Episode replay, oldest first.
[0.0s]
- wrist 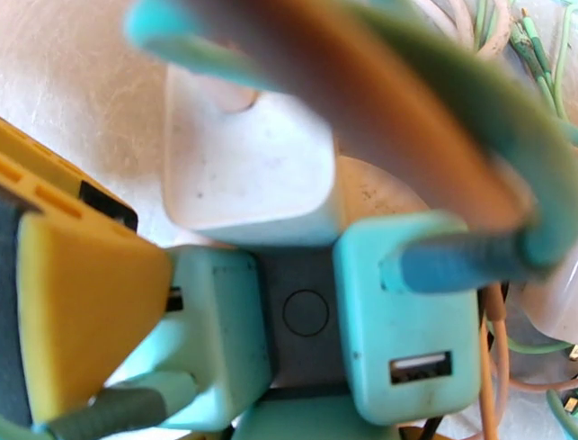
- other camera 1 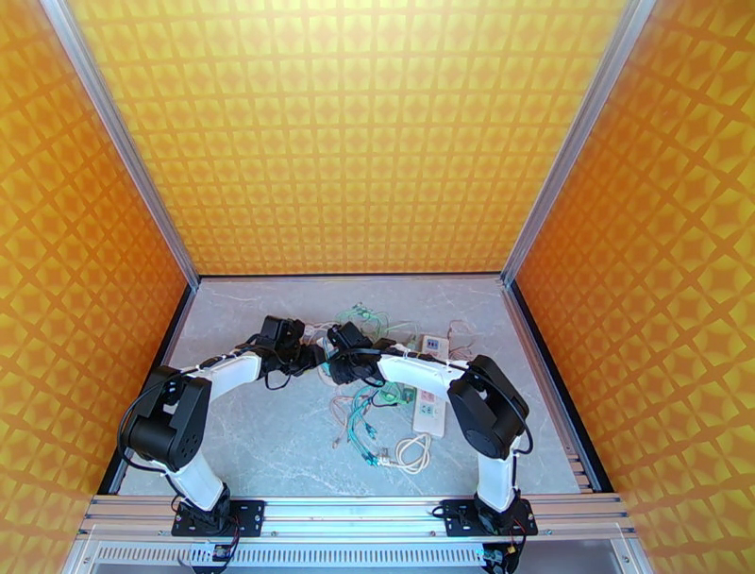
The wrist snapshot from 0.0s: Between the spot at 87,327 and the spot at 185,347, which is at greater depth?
The spot at 185,347.
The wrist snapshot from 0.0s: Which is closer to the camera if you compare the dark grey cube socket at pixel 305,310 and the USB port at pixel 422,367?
The USB port.
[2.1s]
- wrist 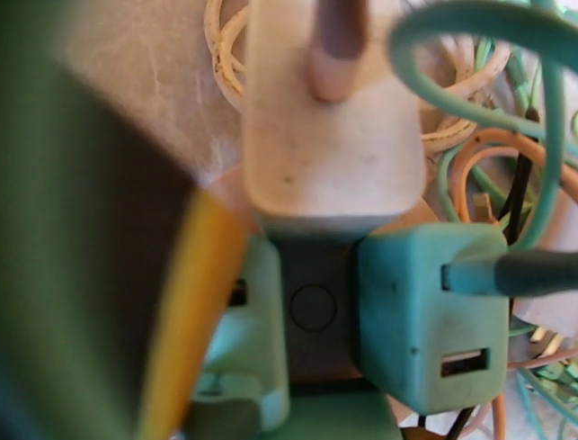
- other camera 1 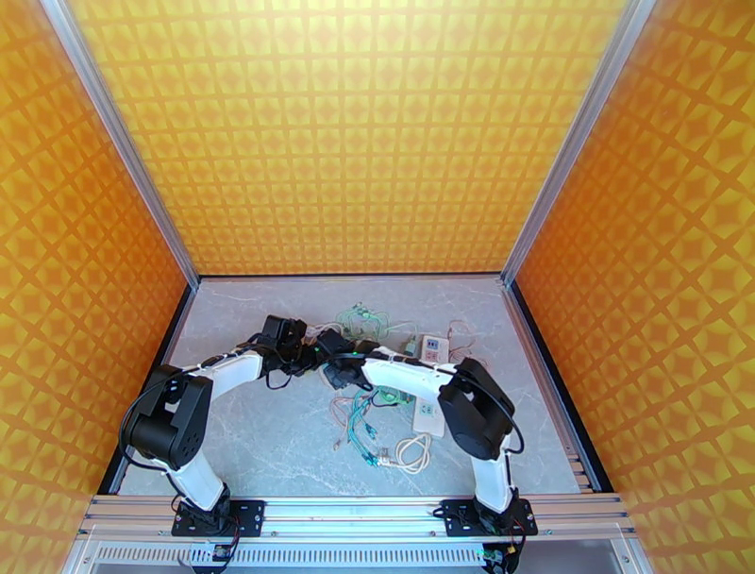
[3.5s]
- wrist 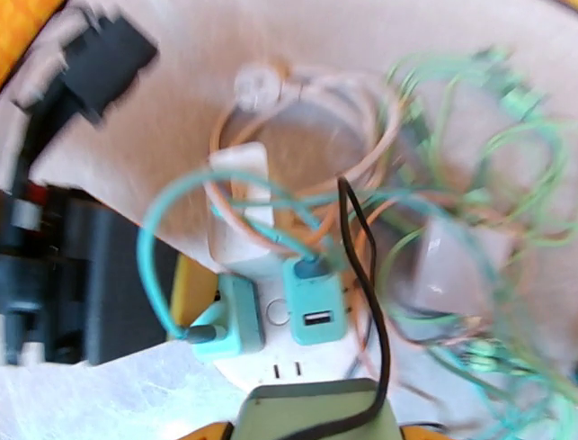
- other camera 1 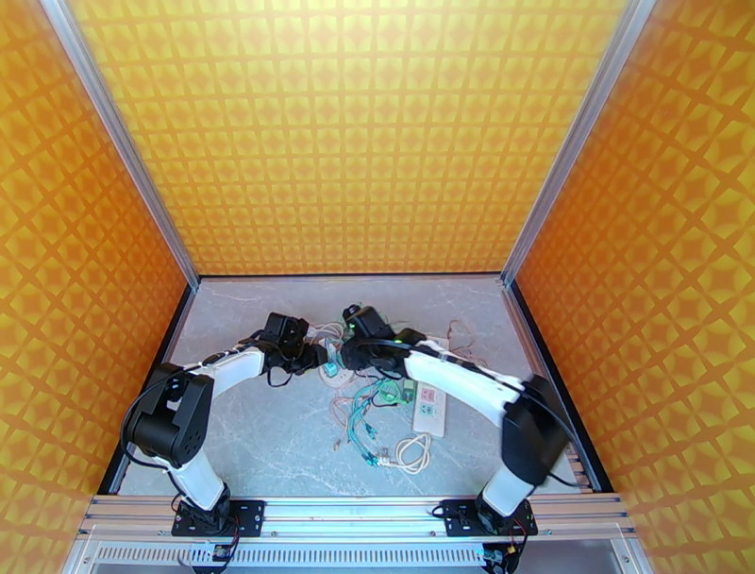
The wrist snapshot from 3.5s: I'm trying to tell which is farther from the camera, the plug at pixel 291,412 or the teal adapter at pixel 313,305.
The teal adapter.
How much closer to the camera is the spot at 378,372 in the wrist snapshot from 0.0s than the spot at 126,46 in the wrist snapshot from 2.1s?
0.085 m.
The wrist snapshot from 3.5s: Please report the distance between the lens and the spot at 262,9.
0.318 m.
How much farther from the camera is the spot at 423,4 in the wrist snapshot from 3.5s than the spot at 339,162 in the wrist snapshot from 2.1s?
0.225 m.
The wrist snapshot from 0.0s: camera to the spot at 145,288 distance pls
0.063 m.
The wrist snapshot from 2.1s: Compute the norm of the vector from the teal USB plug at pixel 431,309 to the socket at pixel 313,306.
0.042 m.
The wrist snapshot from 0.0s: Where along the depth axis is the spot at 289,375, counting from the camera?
0.108 m.
